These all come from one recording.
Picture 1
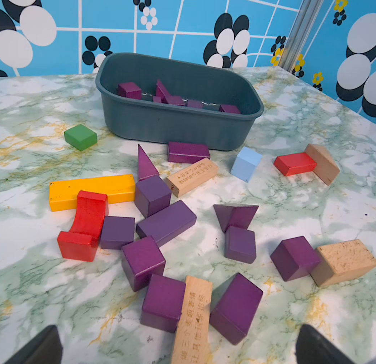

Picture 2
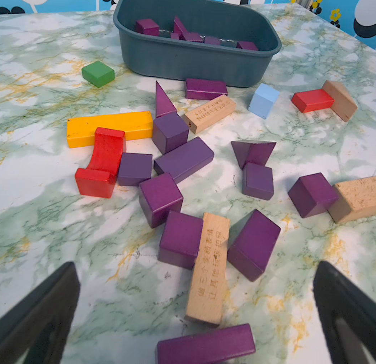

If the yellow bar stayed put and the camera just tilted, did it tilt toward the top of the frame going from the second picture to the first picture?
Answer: yes
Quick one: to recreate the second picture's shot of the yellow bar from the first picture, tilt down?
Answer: yes
